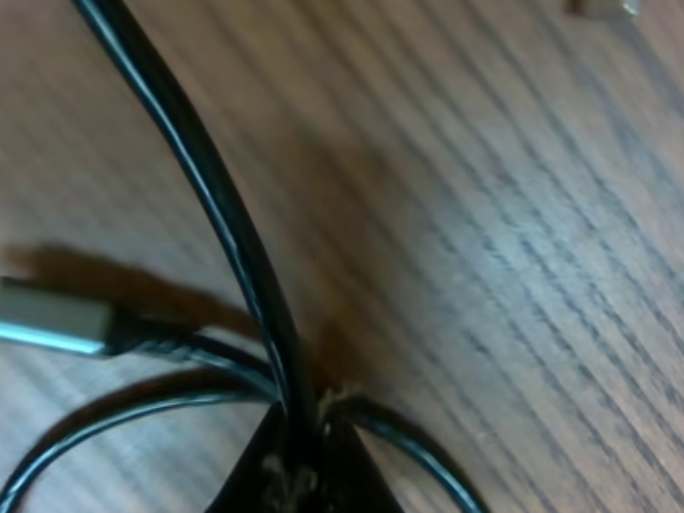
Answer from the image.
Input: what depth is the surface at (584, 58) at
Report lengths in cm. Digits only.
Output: 9.4
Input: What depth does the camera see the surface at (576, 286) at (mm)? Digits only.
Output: 106
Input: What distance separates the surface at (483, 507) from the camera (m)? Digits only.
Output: 0.119
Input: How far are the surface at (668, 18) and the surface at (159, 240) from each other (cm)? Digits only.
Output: 9.9
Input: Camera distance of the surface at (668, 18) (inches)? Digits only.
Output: 3.7
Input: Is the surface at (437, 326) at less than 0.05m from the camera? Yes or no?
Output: no
